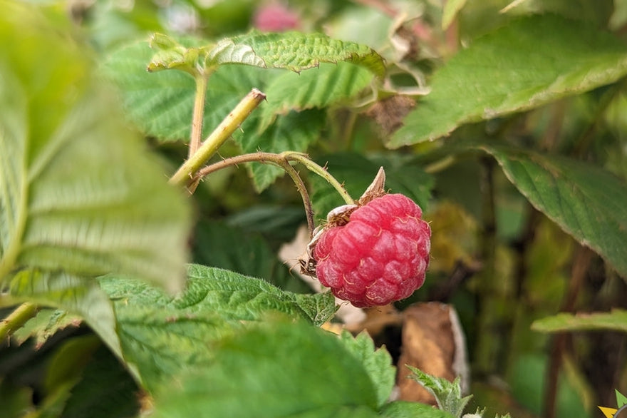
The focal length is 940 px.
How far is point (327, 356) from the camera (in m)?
0.140
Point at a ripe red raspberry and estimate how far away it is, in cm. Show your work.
Location: (375, 252)
Edge pixels: (326, 286), (422, 219)
Size in pixels = √((422 - 326)² + (286 - 219)²) = 117 px
Physical size ≈ 2.1 cm
Distance = focal length · physical size / size in pixels = 940 · 2.1 / 117 = 16.9 cm
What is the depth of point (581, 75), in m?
0.194
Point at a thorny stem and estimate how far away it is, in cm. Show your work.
Location: (274, 162)
Edge pixels: (206, 166), (340, 185)
Size in pixels = √((340 - 206)² + (185 - 166)²) = 135 px
Physical size ≈ 2.5 cm
Distance = focal length · physical size / size in pixels = 940 · 2.5 / 135 = 17.4 cm
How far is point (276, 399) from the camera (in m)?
0.133
